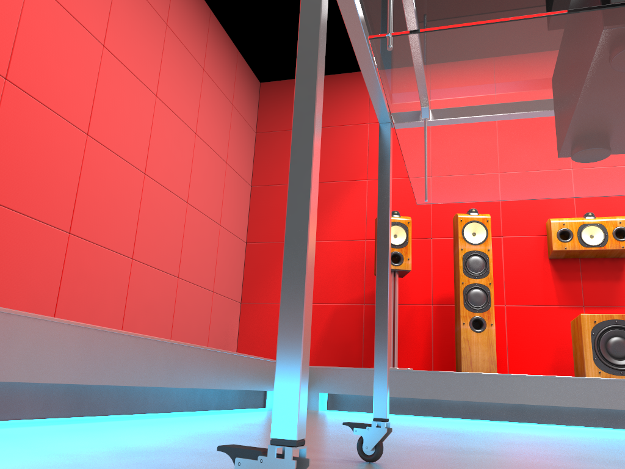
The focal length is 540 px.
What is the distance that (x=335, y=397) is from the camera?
334 centimetres

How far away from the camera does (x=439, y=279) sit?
156 inches

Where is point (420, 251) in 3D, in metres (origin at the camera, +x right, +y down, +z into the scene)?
(0.81, 0.13, 4.05)

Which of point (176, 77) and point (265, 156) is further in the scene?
point (265, 156)

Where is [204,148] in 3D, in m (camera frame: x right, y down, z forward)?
(-0.76, -0.60, 3.81)

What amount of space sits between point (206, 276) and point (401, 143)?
3137 mm

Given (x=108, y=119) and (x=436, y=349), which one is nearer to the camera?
(x=108, y=119)

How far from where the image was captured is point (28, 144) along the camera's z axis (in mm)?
2276

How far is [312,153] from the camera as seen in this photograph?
54cm

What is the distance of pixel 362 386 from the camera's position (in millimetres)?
3122

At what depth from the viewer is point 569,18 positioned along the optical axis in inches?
20.5

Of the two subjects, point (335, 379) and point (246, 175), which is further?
point (246, 175)

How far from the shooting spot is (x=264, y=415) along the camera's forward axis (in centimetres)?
232

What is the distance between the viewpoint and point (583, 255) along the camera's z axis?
3.66m

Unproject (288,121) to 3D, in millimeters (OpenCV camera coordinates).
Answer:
(-209, -981, 4691)

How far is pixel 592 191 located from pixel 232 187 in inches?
138

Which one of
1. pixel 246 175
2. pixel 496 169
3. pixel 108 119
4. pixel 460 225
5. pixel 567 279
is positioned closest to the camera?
pixel 496 169

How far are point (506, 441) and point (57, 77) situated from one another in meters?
2.34

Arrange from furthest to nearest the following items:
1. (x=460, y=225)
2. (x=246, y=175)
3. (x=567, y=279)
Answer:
(x=246, y=175) → (x=567, y=279) → (x=460, y=225)

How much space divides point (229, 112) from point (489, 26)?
12.6 ft

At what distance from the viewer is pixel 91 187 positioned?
2.65 meters

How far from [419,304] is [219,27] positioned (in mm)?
2558

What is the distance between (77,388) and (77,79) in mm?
1565
